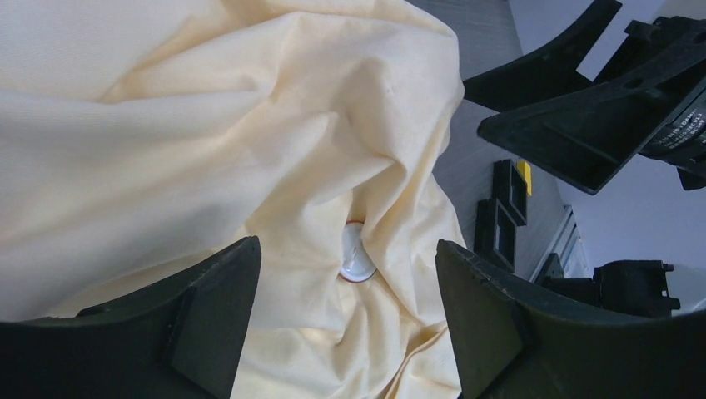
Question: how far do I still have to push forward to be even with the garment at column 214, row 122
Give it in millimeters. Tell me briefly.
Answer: Close to 42 millimeters.

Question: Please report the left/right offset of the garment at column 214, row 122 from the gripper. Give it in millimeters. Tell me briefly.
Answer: Best guess: 56 millimeters left.

